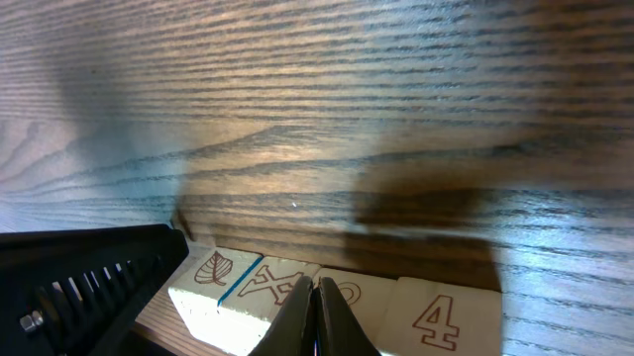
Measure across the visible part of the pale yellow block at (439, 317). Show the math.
Actual size ≈ 3.0 cm
Edge pixels: (386, 316), (500, 319)
Size in the image = sqrt((500 - 386)^2 + (319 - 316)^2) = 114 px
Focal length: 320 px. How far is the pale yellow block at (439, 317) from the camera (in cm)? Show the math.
Distance from the camera = focal length * actual size / size in the image = 320 * 3.0 / 114 = 8.4 cm
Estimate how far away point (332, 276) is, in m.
0.118
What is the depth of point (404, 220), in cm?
9.8
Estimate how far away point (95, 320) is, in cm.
12.9
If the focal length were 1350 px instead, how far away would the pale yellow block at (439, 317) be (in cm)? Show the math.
Distance from the camera = focal length * actual size / size in the image = 1350 * 3.0 / 114 = 35.5 cm
